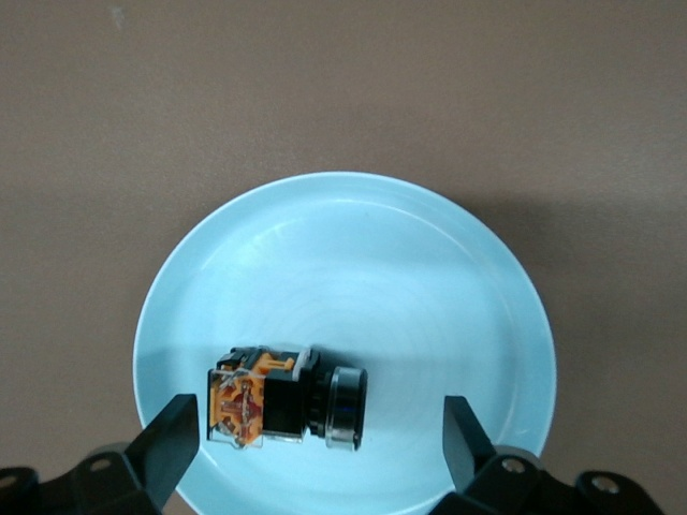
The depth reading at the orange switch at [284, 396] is 0.17 meters.
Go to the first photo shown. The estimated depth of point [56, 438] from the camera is 0.22 meters.
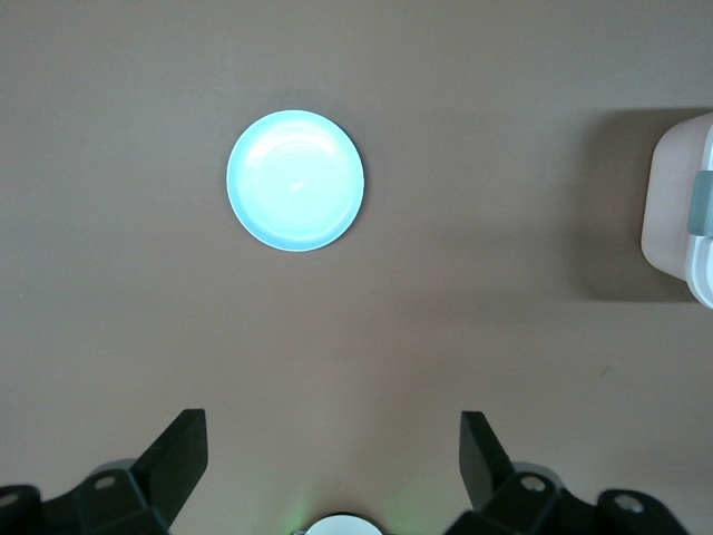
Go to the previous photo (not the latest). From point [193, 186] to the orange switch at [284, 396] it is 0.10 meters.
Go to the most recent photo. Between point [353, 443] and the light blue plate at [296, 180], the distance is 0.41 meters.
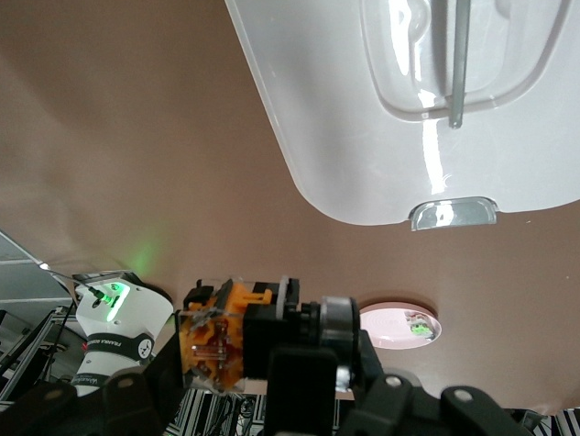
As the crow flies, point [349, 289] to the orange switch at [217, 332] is 0.55 meters.
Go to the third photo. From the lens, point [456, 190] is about 0.26 meters away.
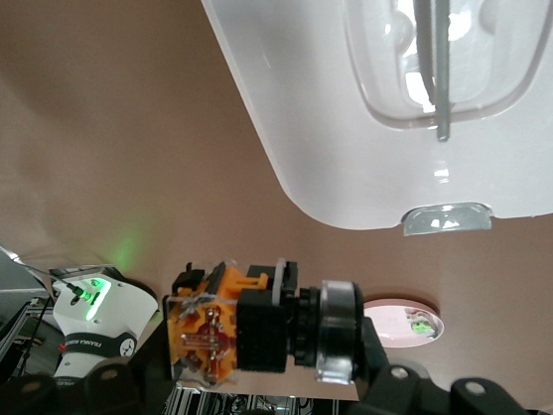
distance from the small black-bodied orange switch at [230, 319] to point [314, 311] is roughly 0.03 meters
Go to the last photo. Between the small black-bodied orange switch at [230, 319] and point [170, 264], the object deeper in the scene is point [170, 264].
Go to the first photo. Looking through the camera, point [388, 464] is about 0.20 meters away.
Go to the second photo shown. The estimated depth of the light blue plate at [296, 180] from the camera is 0.59 meters.
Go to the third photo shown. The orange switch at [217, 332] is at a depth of 0.13 meters.
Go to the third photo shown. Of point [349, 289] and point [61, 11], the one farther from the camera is point [349, 289].
